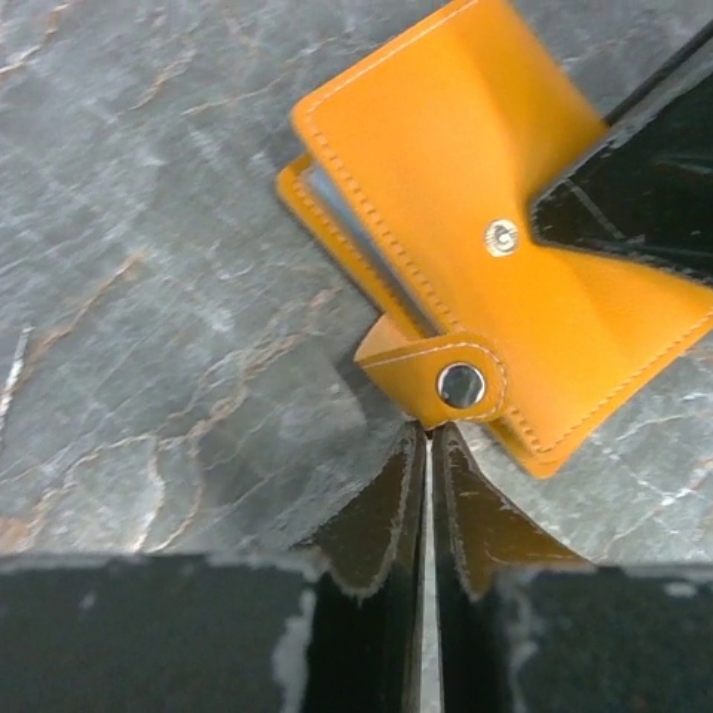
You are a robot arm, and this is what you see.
**Question:** Left or right of the gripper: the card holder located at (526,330)?
**Answer:** Right

**Question:** depth of the card holder located at (526,330)
Give it in cm. Round it.
**Answer:** 16 centimetres

